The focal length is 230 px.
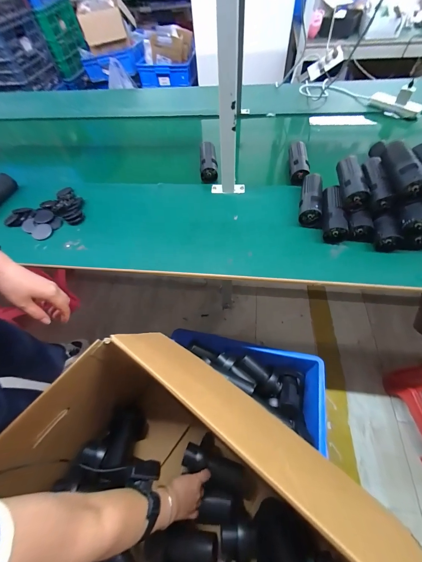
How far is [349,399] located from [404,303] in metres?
0.630

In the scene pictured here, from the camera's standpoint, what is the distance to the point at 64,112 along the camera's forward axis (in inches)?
43.40

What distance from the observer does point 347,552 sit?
28.0 cm

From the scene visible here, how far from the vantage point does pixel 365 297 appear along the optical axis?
1.297 meters

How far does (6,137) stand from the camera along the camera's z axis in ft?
4.245

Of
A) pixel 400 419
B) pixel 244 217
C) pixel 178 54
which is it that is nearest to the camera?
pixel 244 217

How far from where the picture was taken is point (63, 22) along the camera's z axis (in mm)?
1804

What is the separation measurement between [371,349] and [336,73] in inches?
69.73

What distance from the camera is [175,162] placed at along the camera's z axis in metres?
1.020

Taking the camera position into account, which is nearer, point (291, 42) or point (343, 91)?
point (343, 91)

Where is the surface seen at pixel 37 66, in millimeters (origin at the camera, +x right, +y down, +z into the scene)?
(-1316, -1621, 1742)

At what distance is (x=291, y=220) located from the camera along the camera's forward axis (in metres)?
0.607

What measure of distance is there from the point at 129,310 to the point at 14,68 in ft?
6.041

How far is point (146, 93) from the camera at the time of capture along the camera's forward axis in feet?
3.979

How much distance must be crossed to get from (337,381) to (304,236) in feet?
2.728

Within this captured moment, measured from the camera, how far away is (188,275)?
1.816 feet

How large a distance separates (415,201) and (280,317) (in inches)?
32.95

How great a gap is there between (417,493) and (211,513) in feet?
2.675

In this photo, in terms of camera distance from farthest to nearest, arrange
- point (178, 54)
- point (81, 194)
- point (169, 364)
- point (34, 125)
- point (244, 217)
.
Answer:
point (178, 54), point (34, 125), point (81, 194), point (244, 217), point (169, 364)

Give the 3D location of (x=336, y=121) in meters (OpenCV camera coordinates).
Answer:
(0.854, -1.084, 1.566)

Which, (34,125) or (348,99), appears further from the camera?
(34,125)

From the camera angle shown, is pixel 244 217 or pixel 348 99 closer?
pixel 244 217

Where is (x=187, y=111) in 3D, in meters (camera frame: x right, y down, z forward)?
(-0.105, -0.757, 1.028)
